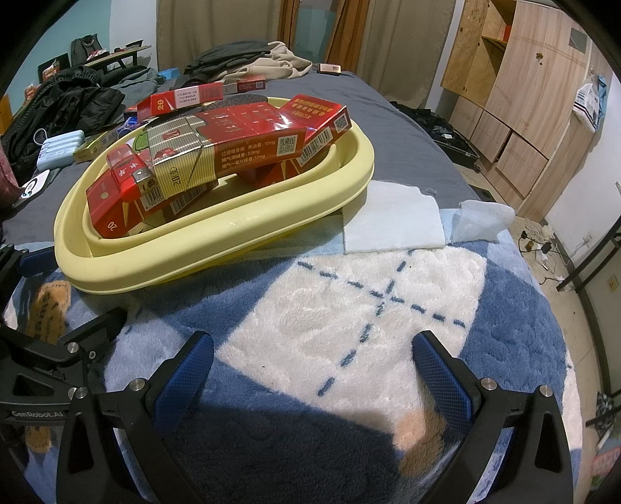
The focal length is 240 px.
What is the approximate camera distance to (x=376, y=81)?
1.439 m

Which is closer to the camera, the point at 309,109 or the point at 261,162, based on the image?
the point at 261,162

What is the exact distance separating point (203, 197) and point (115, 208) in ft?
0.219

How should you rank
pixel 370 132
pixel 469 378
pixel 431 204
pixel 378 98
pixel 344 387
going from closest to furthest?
pixel 469 378 < pixel 344 387 < pixel 431 204 < pixel 370 132 < pixel 378 98

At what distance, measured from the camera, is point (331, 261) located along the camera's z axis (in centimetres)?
12.9

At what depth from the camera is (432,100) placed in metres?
1.577

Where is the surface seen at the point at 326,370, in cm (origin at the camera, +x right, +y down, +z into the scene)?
(0.6, 4.5, 9.5)

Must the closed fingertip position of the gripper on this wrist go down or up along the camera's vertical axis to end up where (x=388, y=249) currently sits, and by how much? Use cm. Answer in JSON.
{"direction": "up", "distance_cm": 4.5}

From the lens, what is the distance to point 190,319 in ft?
0.350

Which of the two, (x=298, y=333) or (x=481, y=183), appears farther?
(x=481, y=183)

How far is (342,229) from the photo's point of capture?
14.2 cm

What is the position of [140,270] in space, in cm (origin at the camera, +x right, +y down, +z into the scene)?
(-7.4, 0.3, 8.3)

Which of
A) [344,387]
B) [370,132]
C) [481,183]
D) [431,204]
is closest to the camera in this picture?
[344,387]

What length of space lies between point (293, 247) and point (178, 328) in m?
0.076

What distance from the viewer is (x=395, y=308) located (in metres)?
0.113

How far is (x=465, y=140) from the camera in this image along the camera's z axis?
1.396 m

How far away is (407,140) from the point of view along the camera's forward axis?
24.9cm

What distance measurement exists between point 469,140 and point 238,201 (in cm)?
198.3

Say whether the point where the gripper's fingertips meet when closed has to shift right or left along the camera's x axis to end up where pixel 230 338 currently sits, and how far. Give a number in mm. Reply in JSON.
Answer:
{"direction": "left", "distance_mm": 40}

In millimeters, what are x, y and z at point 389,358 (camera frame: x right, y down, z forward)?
(34, 43, 98)

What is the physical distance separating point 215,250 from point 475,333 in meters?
0.136

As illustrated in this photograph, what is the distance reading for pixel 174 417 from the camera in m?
0.060

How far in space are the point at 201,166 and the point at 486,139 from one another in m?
1.868

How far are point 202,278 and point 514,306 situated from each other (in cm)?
18.9

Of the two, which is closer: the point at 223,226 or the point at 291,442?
the point at 291,442

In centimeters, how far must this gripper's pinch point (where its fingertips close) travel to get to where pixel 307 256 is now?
4.1

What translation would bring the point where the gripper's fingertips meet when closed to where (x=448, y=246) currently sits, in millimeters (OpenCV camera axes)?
(87, -47, 8)
